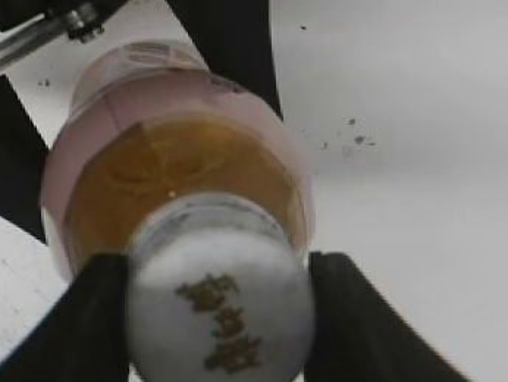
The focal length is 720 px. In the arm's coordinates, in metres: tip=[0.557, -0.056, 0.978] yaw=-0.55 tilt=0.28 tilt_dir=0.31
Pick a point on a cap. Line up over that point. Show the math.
Cap: at (220, 321)
Spot straight below the gripper: (221, 310)
Error right in the image ≈ -0.004 m
Error up in the image ≈ 0.008 m
Image right, in the arm's axes = (cos(yaw), sin(yaw)) = (cos(-0.55), sin(-0.55)) = (0.853, -0.523)
Image up, in the arm's axes = (-sin(yaw), cos(yaw)) = (0.523, 0.853)
Move = error right · image right + error up · image up = -0.004 · (0.853, -0.523) + 0.008 · (0.523, 0.853) = (0.001, 0.009) m
Target = tip + move = (0.557, -0.056) + (0.001, 0.009) = (0.558, -0.047) m
Length of the move = √(0.001² + 0.009²) = 0.009 m
Lined up before moving (within 0.02 m)? 0.009 < 0.02, so yes
